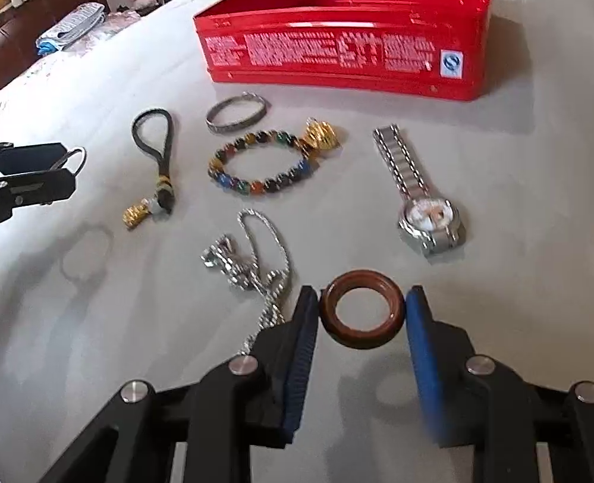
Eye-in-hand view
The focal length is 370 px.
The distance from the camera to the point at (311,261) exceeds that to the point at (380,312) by 1.0 in.
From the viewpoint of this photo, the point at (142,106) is 12.7 in away.
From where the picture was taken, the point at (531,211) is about 6.4 in away.
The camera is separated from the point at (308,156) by 8.5 in.
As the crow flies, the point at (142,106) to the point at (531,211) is 13.4 in.
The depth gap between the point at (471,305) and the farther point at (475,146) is 2.2 in.
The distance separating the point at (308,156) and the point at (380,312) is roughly 4.3 in.
